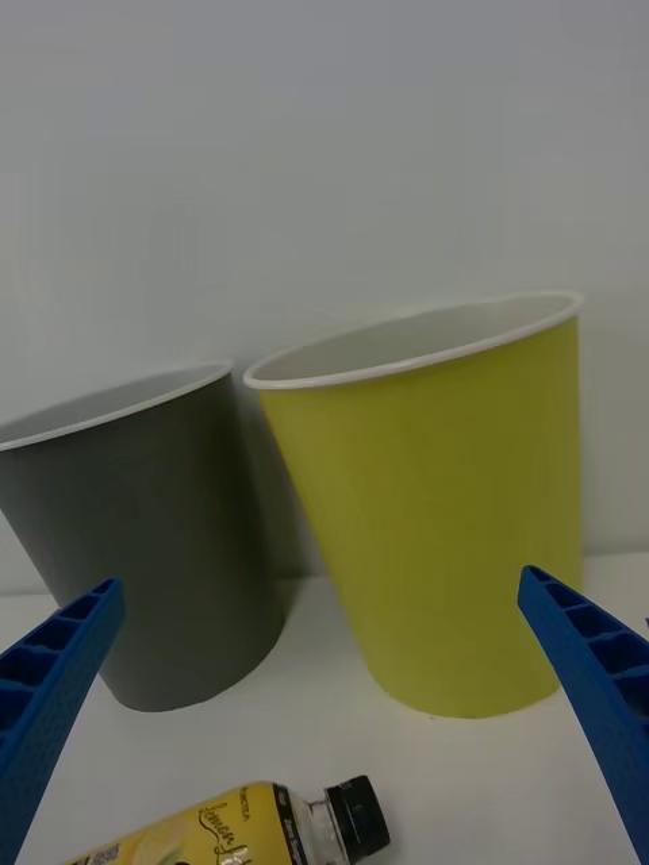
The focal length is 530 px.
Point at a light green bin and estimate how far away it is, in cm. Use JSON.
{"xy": [446, 527], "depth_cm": 28.3}
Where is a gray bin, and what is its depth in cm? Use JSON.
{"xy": [135, 541], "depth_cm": 35.7}
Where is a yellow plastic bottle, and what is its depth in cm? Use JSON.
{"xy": [235, 827], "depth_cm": 23.1}
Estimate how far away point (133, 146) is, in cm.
42.7
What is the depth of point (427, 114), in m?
0.369
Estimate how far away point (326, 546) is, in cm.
34.3
